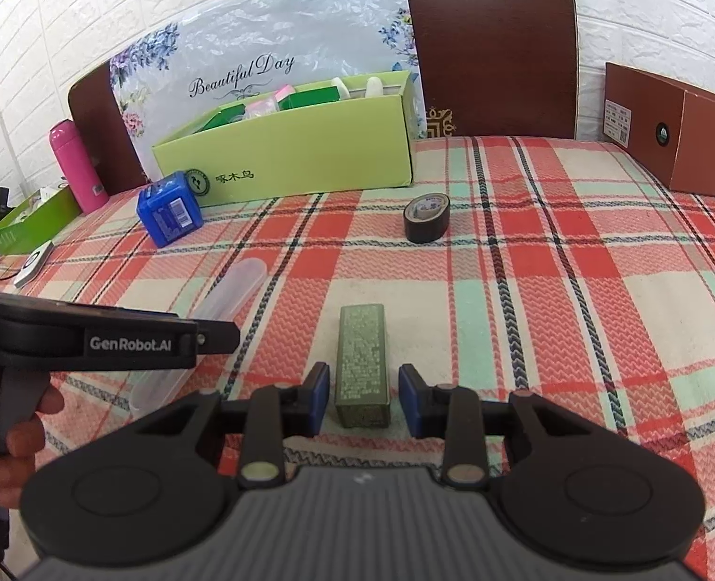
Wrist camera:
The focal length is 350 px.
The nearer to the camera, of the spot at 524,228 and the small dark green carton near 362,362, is the small dark green carton near 362,362.
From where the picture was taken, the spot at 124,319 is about 3.9 inches away.
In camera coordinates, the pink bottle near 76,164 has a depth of 18.5 inches.
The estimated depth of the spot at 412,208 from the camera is 10.2 inches.
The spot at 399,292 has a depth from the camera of 8.7 inches.
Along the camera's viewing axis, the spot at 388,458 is 5.6 inches out.
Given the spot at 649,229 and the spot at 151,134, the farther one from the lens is the spot at 151,134.
